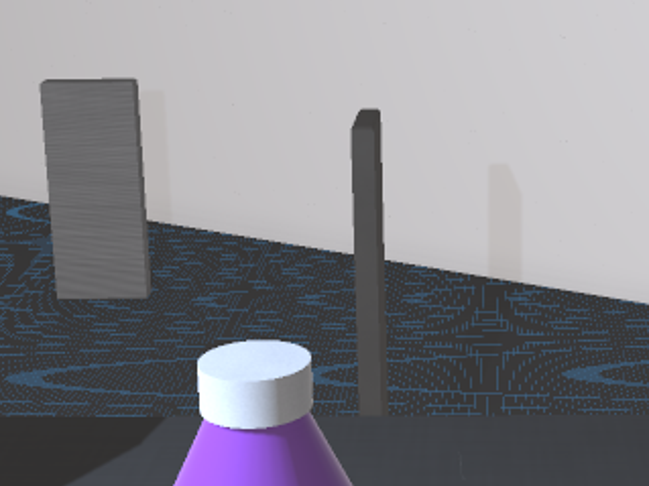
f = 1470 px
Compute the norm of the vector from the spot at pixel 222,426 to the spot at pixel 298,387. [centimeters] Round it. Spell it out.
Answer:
Two centimetres
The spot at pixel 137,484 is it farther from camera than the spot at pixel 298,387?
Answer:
Yep
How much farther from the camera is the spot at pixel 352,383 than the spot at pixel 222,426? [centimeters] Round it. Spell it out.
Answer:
Two hundred sixty centimetres
